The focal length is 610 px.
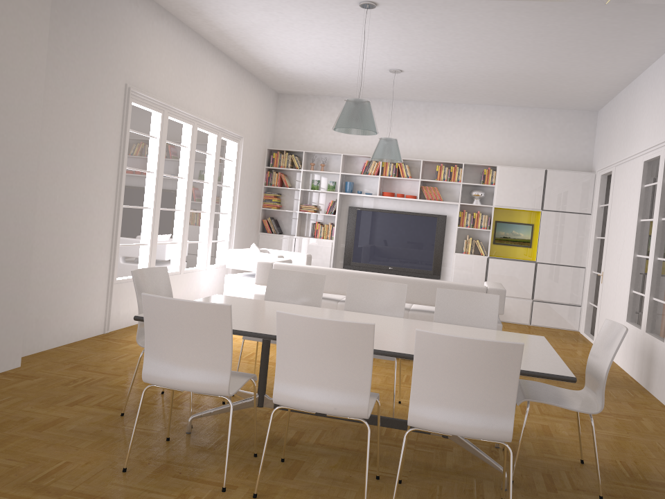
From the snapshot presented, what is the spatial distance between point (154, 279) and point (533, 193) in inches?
278

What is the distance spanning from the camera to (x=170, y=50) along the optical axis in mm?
6911

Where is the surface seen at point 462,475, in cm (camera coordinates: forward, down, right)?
(353, 129, 74)

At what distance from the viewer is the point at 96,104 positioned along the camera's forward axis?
5682 mm

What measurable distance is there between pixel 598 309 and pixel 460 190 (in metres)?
2.78

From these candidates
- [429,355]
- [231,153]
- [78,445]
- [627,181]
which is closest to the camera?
[429,355]

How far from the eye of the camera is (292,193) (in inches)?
425

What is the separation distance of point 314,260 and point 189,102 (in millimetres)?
3817

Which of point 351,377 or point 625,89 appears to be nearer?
point 351,377

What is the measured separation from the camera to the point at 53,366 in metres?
4.90

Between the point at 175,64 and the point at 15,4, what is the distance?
2816 mm

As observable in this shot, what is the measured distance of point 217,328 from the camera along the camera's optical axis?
9.87ft

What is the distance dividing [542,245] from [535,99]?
2267 mm

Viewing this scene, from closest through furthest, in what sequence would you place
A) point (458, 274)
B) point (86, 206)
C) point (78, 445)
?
1. point (78, 445)
2. point (86, 206)
3. point (458, 274)

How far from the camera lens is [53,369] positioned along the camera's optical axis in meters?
4.82

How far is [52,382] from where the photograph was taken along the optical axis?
4.51m

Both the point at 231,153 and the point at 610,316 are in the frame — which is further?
the point at 231,153

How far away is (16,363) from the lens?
15.6ft

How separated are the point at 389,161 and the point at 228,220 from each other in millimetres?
2599

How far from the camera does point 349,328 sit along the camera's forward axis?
283 centimetres

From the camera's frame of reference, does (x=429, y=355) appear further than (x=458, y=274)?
No

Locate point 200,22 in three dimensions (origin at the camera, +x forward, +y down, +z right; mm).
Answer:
(7078, -2637, -1534)

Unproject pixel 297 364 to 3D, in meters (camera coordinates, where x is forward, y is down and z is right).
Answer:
(2.96, 0.55, -0.17)
